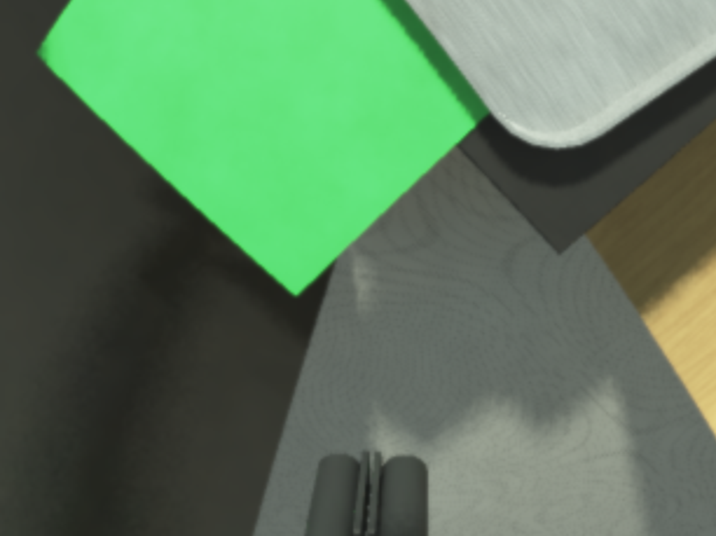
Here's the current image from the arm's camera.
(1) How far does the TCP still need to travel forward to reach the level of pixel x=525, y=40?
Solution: approximately 26.6 centimeters
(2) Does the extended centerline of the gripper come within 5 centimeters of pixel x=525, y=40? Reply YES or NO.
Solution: NO
